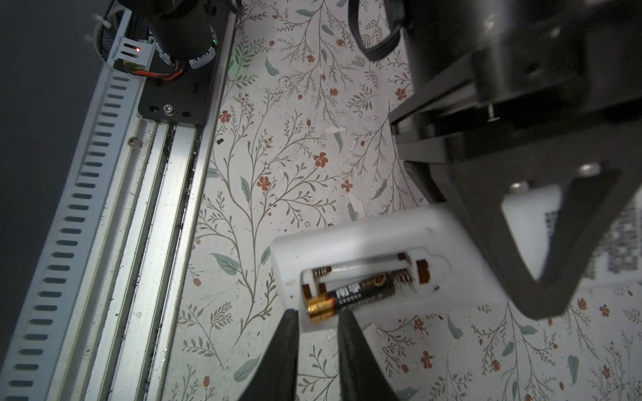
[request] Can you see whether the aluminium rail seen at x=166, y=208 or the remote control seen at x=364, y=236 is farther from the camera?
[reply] The aluminium rail is the farther one.
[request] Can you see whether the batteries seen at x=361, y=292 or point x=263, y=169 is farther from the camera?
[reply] Point x=263, y=169 is the farther one.
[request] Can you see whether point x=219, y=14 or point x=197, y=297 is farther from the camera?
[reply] Point x=219, y=14 is the farther one.
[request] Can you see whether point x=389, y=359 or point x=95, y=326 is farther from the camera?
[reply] Point x=389, y=359 is the farther one.
